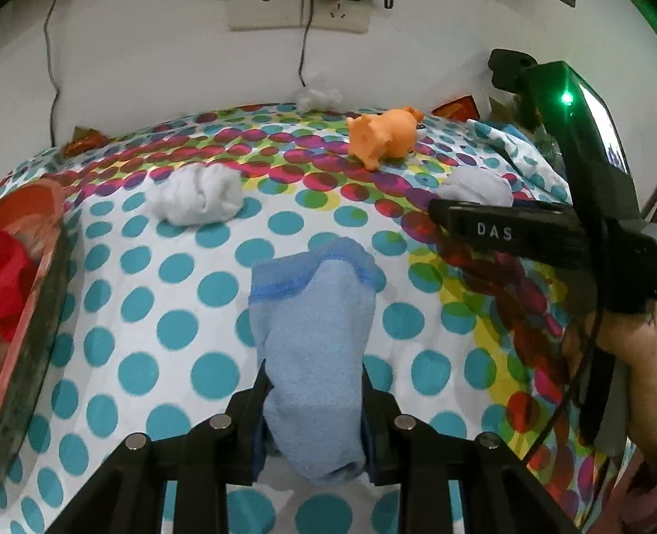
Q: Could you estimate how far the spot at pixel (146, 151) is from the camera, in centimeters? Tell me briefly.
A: I'd estimate 24.9 cm.
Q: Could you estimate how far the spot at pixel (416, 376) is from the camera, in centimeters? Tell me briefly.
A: I'd estimate 13.0 cm.
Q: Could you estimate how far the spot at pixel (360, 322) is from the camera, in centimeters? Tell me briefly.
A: I'd estimate 10.2 cm.
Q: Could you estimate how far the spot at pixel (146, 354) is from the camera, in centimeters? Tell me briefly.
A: I'd estimate 12.0 cm.
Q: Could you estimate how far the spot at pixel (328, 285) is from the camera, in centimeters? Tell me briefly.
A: I'd estimate 10.5 cm.
